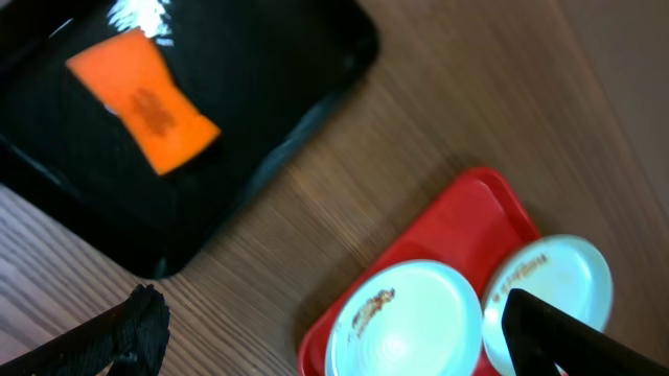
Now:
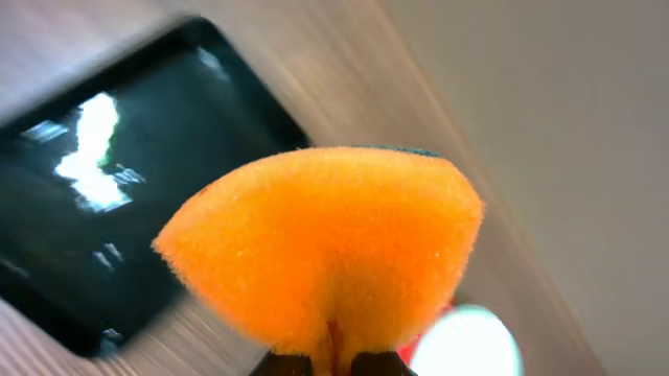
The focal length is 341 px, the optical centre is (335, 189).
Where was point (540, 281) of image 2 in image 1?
[651, 213]
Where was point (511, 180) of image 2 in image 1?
[638, 84]
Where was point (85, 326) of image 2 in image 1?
[144, 246]
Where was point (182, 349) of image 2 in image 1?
[243, 272]
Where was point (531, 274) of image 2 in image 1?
[641, 204]
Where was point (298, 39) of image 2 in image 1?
out of view
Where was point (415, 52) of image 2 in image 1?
out of view
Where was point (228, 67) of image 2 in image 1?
out of view
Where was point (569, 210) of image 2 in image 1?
out of view
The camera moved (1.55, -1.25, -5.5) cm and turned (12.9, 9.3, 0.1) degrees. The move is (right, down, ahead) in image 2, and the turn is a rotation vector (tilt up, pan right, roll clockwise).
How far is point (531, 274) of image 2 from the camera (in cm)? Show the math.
In image 1: (641, 204)
Lens distortion: small
With the camera's turn undone = (641, 204) rotated by (-12.9, -9.3, -0.1) degrees = (561, 276)
Disparity in x = 561 - 531 = 30 px
Pixels from centre = 561 - 335 = 226 px
Depth = (focal length * move right - pixels from centre * move ahead) / disparity = (341 * 1.55 - 226 * (-5.5)) / 30 = (528.55 - (-1243)) / 30 = 1771.55 / 30 = 59.1 cm
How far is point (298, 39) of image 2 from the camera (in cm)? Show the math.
In image 1: out of view, so can't triangulate
Depth by eye ≈ 41.3 cm
